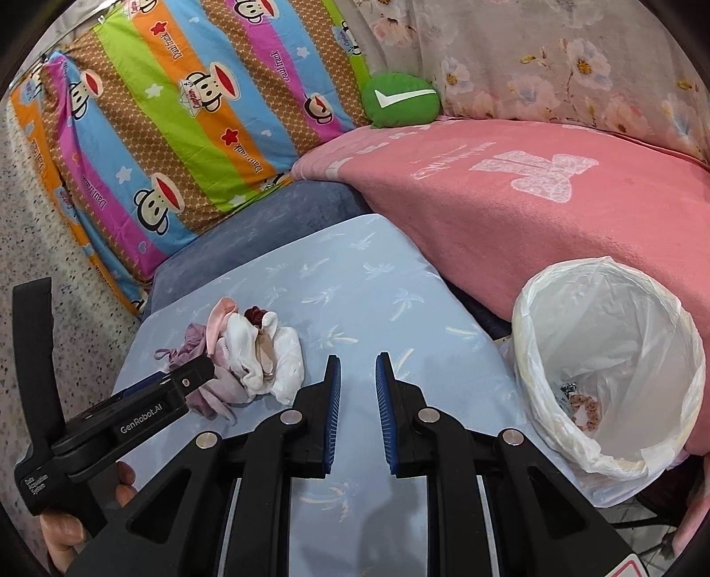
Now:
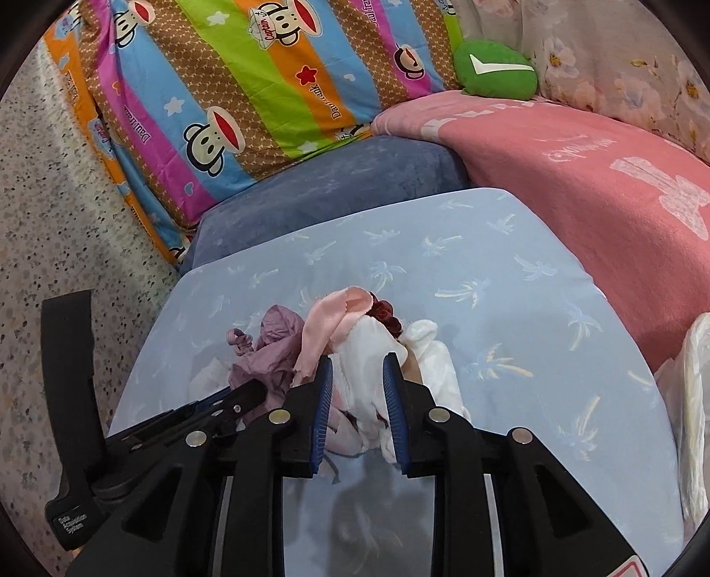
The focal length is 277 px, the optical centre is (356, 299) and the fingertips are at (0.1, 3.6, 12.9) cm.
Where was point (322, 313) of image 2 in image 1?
[214, 316]
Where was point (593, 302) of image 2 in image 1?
[423, 283]
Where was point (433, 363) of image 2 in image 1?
[284, 340]
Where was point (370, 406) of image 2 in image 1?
[239, 363]
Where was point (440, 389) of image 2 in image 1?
[286, 354]
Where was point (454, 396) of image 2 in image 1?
[293, 357]
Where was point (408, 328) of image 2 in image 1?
[262, 319]
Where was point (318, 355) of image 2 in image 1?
[214, 341]
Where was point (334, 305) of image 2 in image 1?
[219, 310]
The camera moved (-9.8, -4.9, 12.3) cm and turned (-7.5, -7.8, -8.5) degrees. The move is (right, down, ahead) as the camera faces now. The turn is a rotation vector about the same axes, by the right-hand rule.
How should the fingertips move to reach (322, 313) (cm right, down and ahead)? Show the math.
Same point in image 1: (214, 316)
Lens distortion: too large to triangulate
Depth by eye ~ 18.0 cm
Right of the camera = (x - centre x) * depth / focal length = (322 - 356) * 18.0 / 277 = -2.2 cm
Down from the camera = (y - centre y) * depth / focal length = (313 - 299) * 18.0 / 277 = 0.9 cm
Offset = (right, down, depth) - fingertips = (-2.2, 0.9, 18.0) - (0.1, 3.6, 12.9) = (-2.3, -2.7, 5.1) cm
Would closing now pinch that exact spot? no
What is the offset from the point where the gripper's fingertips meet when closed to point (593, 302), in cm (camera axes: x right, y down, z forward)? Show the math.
Same point in image 1: (423, 283)
Lens distortion: too large to triangulate
Depth by eye ~ 19.3 cm
Right of the camera ~ 22.8 cm
Down from the camera ~ 0.3 cm
Offset = (right, down, depth) - fingertips = (22.8, 0.3, 19.3) - (0.1, 3.6, 12.9) = (22.7, -3.3, 6.4) cm
Would closing now pinch that exact spot? no
